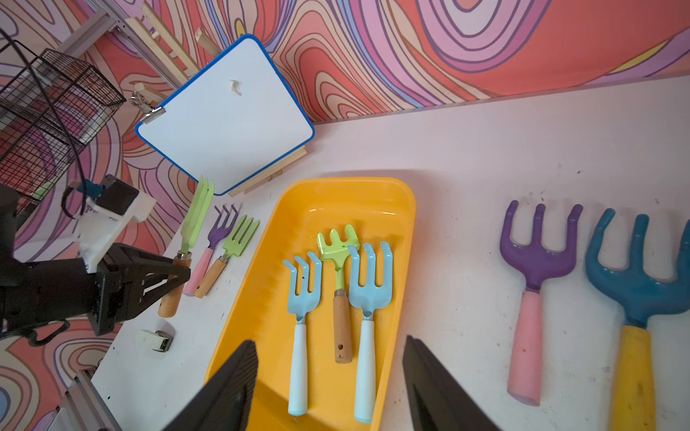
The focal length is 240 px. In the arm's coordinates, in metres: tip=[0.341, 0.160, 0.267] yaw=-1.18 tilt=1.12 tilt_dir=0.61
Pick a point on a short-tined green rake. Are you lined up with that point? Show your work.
Short-tined green rake: pixel (338, 246)
Where the gripper would land if lowered straight down: (423, 382)
Offset right in the image ≈ -0.100 m
Offset up in the image ≈ 0.179 m
Image right, in the arm's axes = (cos(yaw), sin(yaw)) = (cos(-1.18), sin(-1.18)) = (0.381, -0.925)
Image up, in the arm's axes = (-sin(yaw), cos(yaw)) = (0.925, 0.381)
Move = offset right * image right + offset up * image up = -0.100 * (0.381, -0.925) + 0.179 * (0.925, 0.381) = (0.127, 0.161) m
New position = tip + move = (0.341, 0.160) + (0.127, 0.161) = (0.468, 0.321) m
Length of the move = sqrt(0.127^2 + 0.161^2) = 0.205 m
Lined up (within 0.02 m)? 0.205 >= 0.02, so no
